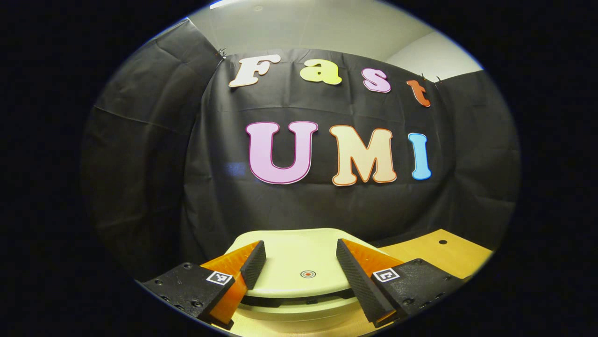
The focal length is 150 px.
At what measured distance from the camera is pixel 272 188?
59.8cm

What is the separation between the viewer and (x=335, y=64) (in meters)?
0.621

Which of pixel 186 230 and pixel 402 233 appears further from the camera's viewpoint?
pixel 402 233

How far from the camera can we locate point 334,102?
619mm

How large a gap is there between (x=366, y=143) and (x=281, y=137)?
1.247ft

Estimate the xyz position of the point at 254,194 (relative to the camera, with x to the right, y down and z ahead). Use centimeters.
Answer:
(-18.6, 12.2, 60.0)

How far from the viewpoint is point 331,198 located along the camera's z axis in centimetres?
60.4

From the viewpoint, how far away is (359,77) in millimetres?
626

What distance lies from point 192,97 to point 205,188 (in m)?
0.518

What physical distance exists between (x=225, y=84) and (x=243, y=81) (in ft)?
0.344

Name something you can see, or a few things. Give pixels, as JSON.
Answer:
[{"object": "pale green lid", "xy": [299, 262]}]

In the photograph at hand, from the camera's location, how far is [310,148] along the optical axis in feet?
1.947

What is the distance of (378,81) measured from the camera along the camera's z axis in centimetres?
61.7

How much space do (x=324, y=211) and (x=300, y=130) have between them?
0.403 meters

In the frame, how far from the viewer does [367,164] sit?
61.0 centimetres

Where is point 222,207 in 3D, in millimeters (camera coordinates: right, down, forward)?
(-358, 200, 609)
